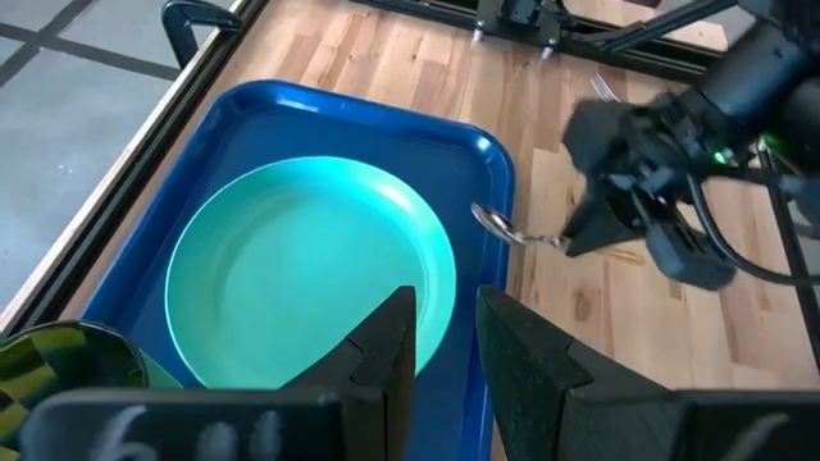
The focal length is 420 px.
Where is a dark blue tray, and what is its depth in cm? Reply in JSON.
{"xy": [274, 121], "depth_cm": 49.9}
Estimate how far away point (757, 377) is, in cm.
41.5
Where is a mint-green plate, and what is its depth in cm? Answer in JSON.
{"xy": [317, 234], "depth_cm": 42.2}
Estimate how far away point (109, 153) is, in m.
1.455
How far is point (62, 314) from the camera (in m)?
0.359
